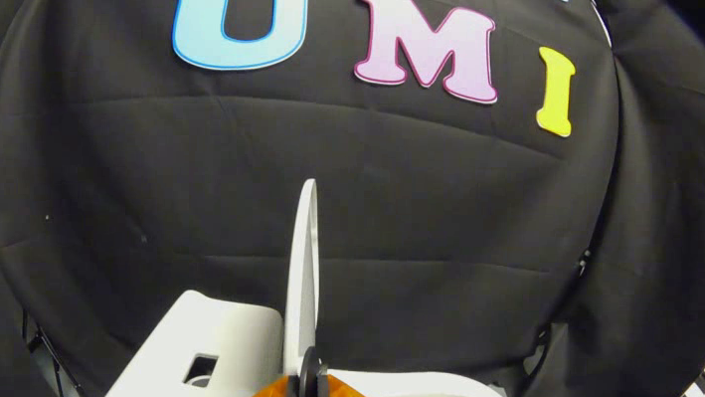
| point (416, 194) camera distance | 76.7 cm |
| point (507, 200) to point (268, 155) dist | 62.6 cm |
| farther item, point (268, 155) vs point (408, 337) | point (408, 337) |
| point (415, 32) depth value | 68.1 cm |
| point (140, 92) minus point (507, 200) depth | -25.9 cm |
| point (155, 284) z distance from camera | 65.8 cm |
